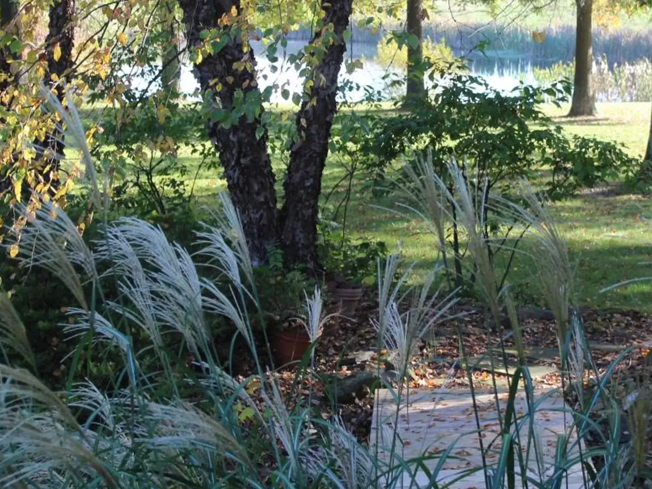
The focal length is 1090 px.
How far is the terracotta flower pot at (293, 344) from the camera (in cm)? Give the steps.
Edge pixels: (287, 322), (287, 364)
Real span ≈ 24.1 cm
Span in pixels = 364 - 322 = 42 px
Depth = focal length * real span / span in pixels = 1090 * 24.1 / 42 = 625.5 cm
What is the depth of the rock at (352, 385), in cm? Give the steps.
Edge pixels: (325, 389), (378, 379)
Real span ≈ 29.1 cm
Span in pixels = sqrt((378 - 325)^2 + (389 - 379)^2) = 54 px
Depth = focal length * real span / span in pixels = 1090 * 29.1 / 54 = 587.4 cm
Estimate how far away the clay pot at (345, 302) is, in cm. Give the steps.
Edge pixels: (329, 294), (363, 294)
Real span ≈ 21.7 cm
Span in pixels = 363 - 329 = 34 px
Depth = focal length * real span / span in pixels = 1090 * 21.7 / 34 = 695.7 cm
